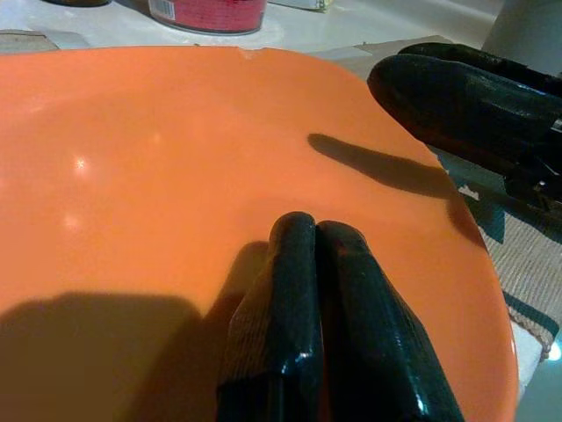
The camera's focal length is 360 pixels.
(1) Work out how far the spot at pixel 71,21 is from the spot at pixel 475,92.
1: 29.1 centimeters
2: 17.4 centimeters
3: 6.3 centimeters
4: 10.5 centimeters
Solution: 1
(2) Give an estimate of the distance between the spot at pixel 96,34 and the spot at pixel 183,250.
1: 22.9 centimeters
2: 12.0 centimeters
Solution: 1
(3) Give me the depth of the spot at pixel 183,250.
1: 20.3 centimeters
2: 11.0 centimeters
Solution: 2
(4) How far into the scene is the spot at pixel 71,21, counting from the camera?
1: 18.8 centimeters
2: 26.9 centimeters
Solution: 2
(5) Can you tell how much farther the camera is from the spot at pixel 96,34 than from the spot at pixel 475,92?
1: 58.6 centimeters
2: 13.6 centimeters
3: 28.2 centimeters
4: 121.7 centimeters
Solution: 2
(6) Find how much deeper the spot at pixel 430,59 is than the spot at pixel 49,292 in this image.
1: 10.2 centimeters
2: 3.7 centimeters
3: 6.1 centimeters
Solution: 2
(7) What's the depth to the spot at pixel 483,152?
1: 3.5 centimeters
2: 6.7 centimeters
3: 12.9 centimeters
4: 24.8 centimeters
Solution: 3
